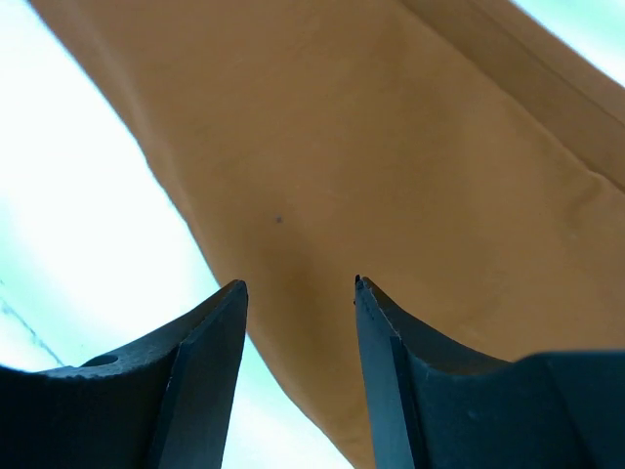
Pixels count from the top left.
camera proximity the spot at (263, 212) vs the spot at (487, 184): spot at (487, 184)
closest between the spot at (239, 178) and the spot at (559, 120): spot at (559, 120)
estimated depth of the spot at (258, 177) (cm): 26.3
